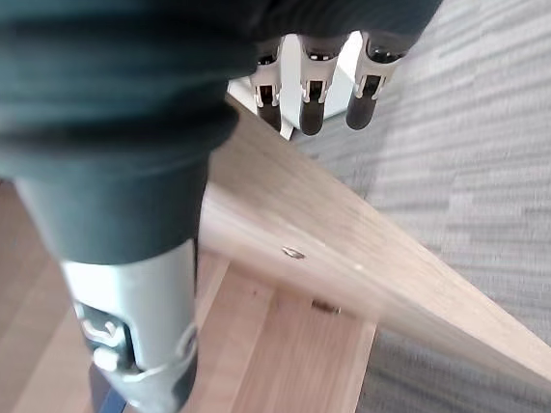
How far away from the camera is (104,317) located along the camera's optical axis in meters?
0.07

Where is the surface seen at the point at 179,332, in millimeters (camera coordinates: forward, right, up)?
(82, -27, -35)

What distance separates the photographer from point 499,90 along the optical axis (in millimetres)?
840

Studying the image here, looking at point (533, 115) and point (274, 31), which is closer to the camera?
point (274, 31)

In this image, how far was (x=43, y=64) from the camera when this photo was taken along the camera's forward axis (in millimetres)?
41

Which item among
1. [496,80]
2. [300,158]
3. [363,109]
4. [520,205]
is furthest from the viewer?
[496,80]

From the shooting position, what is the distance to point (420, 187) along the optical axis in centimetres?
88.0

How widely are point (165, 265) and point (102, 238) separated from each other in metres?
0.01

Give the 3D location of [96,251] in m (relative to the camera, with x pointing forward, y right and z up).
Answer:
(0.062, -0.038, -0.010)

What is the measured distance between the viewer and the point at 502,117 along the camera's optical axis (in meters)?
0.80

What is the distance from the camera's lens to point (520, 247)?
640 millimetres

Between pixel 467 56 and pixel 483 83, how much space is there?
132 millimetres

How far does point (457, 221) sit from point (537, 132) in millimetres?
248

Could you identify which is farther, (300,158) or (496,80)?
(496,80)

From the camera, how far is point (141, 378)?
0.08m

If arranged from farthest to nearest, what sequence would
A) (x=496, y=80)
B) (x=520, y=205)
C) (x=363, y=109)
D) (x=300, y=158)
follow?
1. (x=496, y=80)
2. (x=520, y=205)
3. (x=363, y=109)
4. (x=300, y=158)

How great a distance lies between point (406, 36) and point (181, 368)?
12.8 cm

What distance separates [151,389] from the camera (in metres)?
0.09

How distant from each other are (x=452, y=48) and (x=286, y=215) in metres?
1.17

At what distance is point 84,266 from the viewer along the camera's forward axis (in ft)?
0.21

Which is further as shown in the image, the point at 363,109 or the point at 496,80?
the point at 496,80

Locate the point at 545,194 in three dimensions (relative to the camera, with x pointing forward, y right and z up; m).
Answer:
(0.652, 0.532, 0.023)

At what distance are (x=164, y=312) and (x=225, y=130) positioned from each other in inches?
1.92
